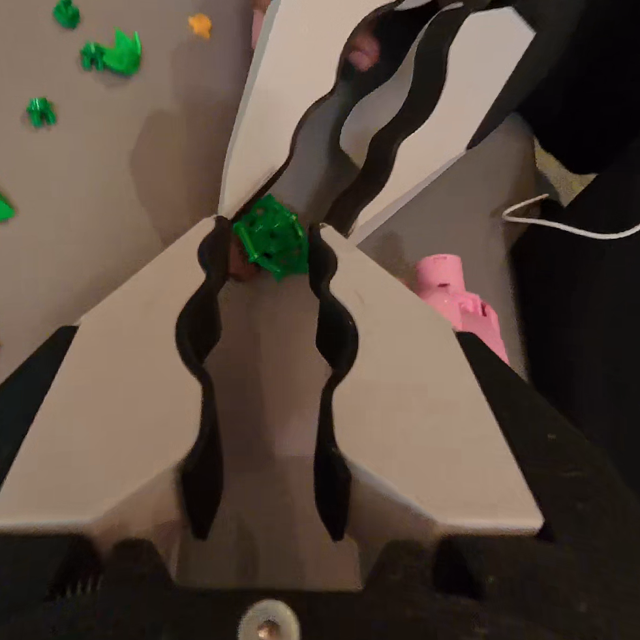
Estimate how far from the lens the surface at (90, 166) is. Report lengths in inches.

5.9 inches

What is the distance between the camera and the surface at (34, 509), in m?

0.064 meters

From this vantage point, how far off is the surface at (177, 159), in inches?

6.8 inches

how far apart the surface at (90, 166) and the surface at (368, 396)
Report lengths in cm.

11.8 centimeters

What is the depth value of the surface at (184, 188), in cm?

17.1 centimeters

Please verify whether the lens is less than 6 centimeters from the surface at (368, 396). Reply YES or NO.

NO

